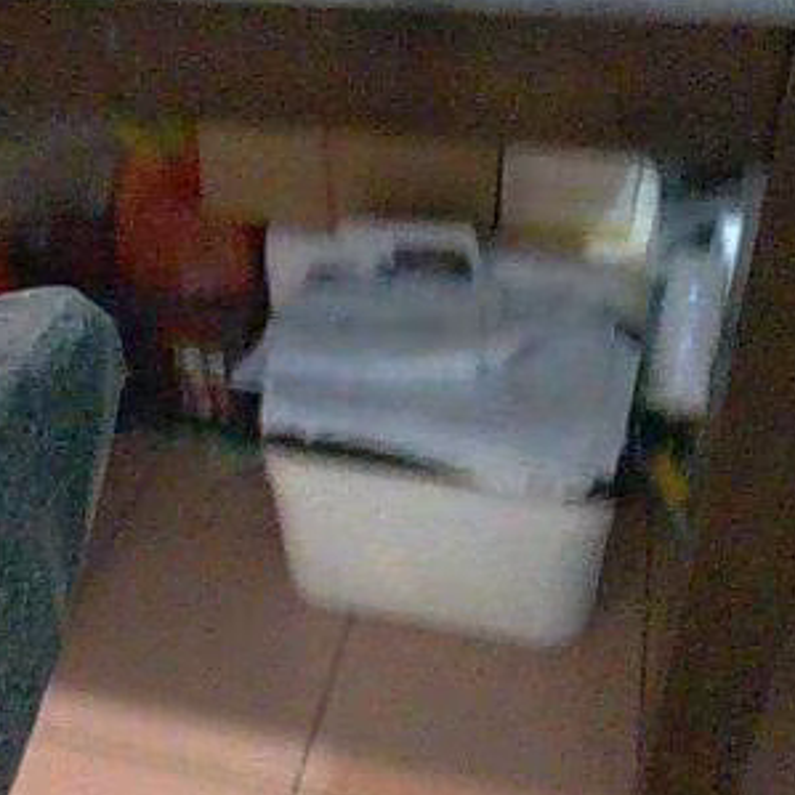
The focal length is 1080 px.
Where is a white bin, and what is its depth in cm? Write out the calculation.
Position in the image: (381, 538)
Opposite edges: (283, 524), (598, 577)
Apparent size = √((598 - 283)² + (577 - 524)²) = 319 px
Physical size ≈ 29.7 cm
Depth = focal length · physical size / apparent size = 1080 · 29.7 / 319 = 100.6 cm
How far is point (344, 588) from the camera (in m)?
1.075
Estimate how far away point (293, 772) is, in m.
0.933
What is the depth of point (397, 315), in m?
1.023
